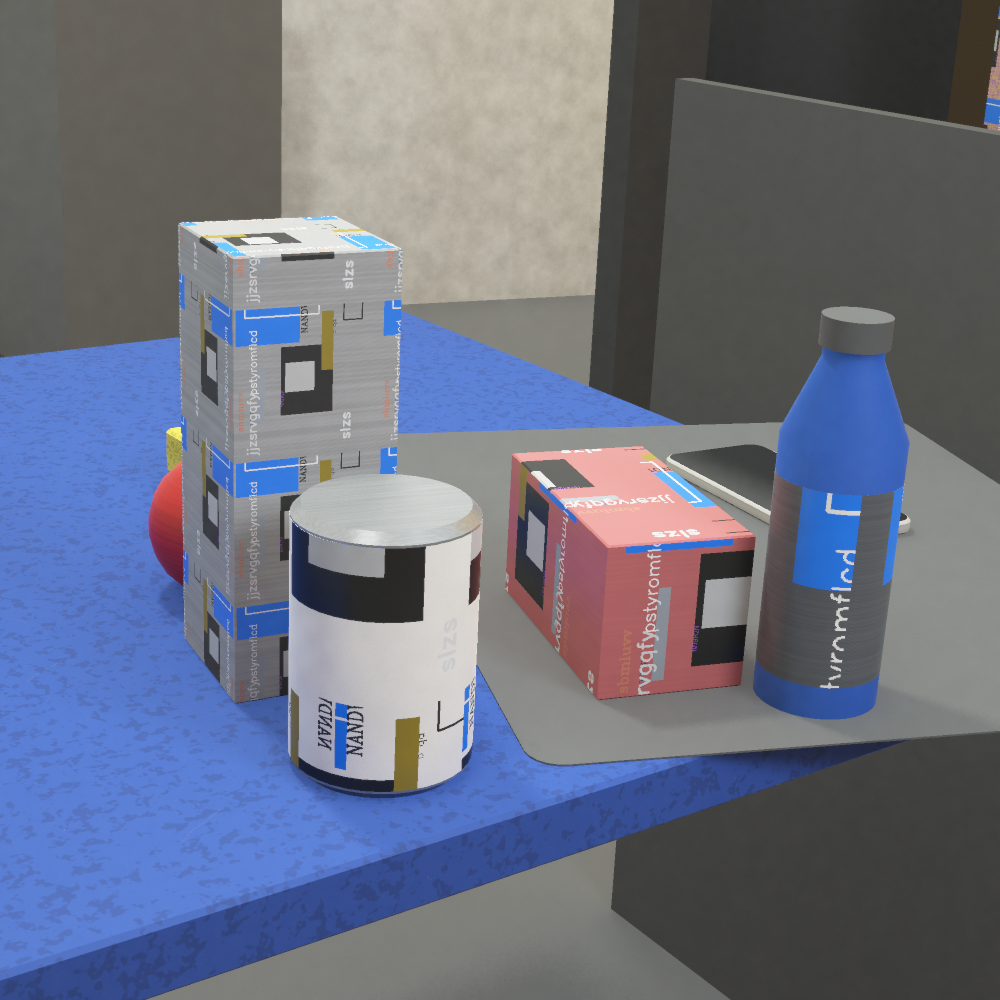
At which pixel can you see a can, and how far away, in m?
(383, 633), 0.650 m

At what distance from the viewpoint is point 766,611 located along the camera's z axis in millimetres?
764

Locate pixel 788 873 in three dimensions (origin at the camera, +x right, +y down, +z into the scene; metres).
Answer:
(0.261, 0.338, 1.587)

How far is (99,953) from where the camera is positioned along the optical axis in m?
0.580

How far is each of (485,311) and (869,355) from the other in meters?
3.626

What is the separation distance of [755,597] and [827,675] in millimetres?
138

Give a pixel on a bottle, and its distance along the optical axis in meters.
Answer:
(833, 527), 0.730 meters

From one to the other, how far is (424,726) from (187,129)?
9.603 feet

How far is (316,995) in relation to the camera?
5.449 feet

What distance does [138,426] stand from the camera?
1110 mm

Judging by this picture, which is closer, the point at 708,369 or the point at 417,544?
the point at 417,544

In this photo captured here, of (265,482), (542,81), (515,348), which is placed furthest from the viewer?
(542,81)

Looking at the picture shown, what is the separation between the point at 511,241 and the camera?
4.409 meters

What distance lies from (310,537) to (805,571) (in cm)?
21.9

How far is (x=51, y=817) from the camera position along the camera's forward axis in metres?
0.653

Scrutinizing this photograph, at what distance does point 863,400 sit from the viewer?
720 mm

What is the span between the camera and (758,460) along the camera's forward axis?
1.073 meters

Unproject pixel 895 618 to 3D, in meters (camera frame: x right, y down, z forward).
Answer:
(0.196, 0.059, 0.869)

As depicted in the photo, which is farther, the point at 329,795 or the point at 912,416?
the point at 912,416
